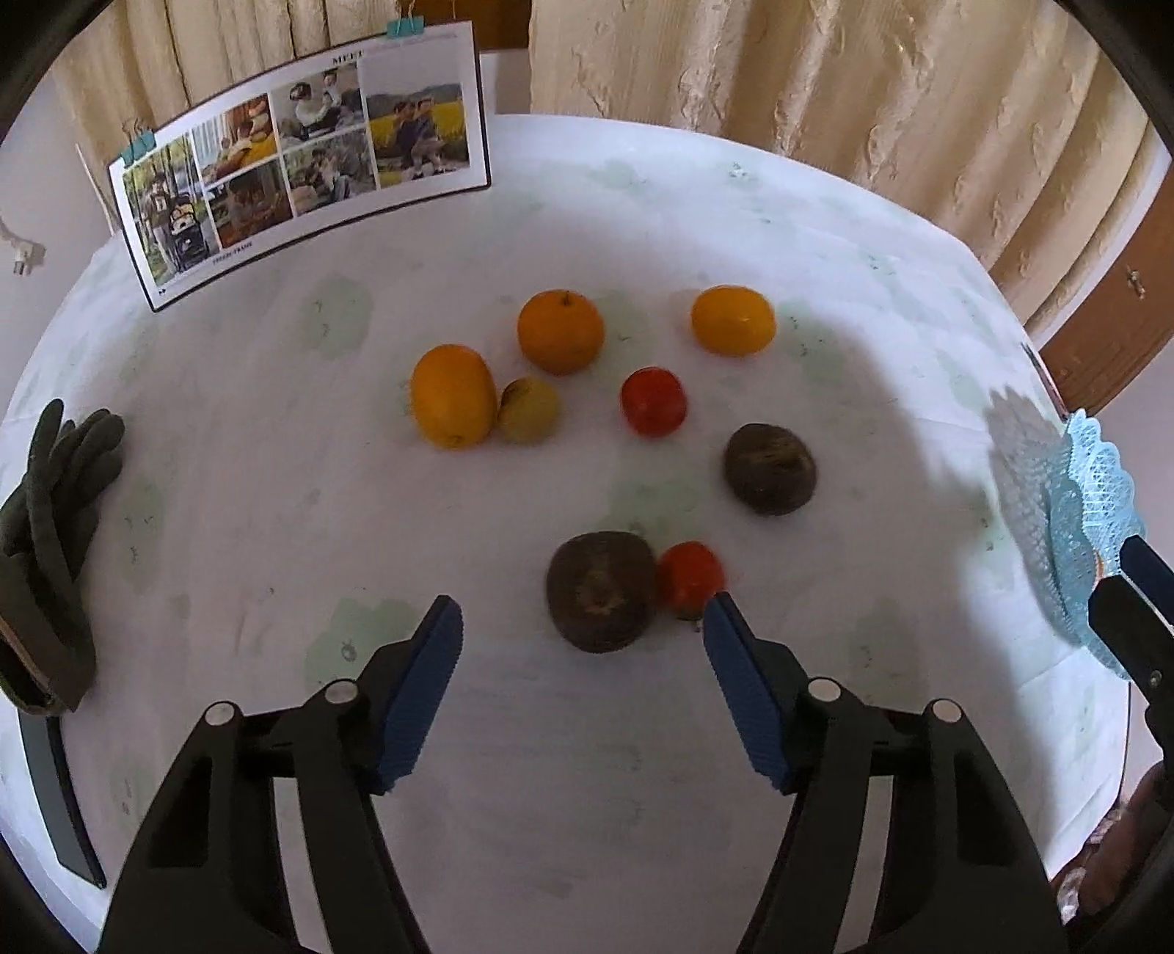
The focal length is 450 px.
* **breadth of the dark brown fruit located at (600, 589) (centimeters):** 4
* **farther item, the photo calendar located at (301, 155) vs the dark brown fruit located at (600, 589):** photo calendar
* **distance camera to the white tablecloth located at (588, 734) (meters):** 0.14
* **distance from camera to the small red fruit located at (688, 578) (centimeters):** 15
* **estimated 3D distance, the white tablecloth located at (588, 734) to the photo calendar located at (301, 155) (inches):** 15
